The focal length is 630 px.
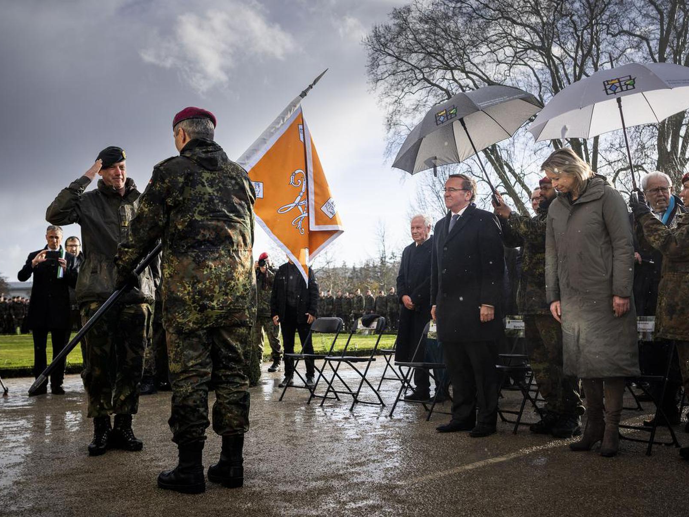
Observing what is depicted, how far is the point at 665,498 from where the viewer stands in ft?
11.3

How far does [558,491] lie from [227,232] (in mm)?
2449

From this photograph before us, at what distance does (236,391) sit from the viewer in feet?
12.5

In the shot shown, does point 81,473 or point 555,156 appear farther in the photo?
point 555,156

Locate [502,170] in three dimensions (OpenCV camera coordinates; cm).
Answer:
(545, -301, 2172)

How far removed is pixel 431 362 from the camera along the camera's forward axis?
748cm

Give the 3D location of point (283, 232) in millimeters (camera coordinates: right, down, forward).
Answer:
(-598, -254, 6180)

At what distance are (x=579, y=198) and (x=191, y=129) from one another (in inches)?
114

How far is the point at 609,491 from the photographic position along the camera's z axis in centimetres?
358

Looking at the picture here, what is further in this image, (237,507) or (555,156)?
(555,156)

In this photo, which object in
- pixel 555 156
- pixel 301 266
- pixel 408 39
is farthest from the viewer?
pixel 408 39

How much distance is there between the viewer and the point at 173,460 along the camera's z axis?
445cm

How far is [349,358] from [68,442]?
3.03 m

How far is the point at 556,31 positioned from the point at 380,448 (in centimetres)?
1832

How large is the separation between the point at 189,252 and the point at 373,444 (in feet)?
7.41

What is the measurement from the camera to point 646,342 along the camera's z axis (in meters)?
6.56

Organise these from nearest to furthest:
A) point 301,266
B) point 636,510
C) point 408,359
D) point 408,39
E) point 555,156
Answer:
point 636,510 → point 555,156 → point 301,266 → point 408,359 → point 408,39

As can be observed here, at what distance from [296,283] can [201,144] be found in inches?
244

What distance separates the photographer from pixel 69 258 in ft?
30.3

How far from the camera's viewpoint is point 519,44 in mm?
20852

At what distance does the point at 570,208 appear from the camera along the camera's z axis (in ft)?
15.9

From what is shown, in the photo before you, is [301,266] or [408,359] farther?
[408,359]

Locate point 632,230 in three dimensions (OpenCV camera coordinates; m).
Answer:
(2.28, -0.22, 4.99)
